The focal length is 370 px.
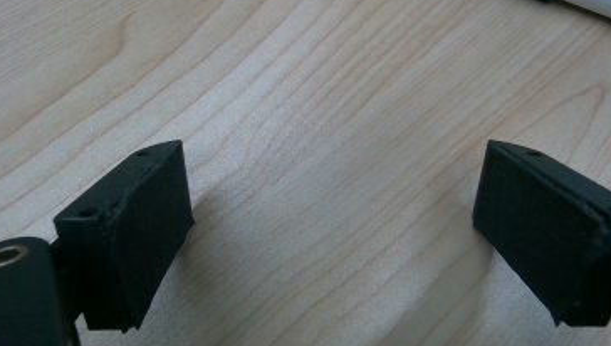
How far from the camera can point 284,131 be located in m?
0.113

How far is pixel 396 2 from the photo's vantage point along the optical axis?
0.440ft

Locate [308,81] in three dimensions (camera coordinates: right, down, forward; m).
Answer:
(0.001, -0.030, 0.120)

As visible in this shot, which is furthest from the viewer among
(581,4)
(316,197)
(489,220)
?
(581,4)

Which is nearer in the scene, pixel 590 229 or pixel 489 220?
pixel 590 229

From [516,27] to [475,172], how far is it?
0.203 feet

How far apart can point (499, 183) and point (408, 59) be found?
6.3cm

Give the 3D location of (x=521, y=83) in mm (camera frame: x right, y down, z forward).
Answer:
(72, -30, 119)

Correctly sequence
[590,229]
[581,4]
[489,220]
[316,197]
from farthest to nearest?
[581,4] > [316,197] > [489,220] > [590,229]

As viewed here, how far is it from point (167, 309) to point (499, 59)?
12.9cm

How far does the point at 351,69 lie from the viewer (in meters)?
0.122

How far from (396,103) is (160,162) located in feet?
0.249

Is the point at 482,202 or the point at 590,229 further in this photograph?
the point at 482,202

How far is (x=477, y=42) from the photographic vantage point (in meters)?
0.127

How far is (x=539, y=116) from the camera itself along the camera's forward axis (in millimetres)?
114

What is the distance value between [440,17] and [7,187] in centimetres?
15.0

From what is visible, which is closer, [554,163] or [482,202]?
[554,163]

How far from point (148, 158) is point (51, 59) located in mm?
82

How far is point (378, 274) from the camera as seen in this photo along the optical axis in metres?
0.095

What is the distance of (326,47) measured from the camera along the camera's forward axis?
0.412 ft

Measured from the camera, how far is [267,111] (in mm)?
115

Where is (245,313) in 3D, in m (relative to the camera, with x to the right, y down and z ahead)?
(-0.015, 0.035, 0.091)

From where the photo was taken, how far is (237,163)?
0.108 metres
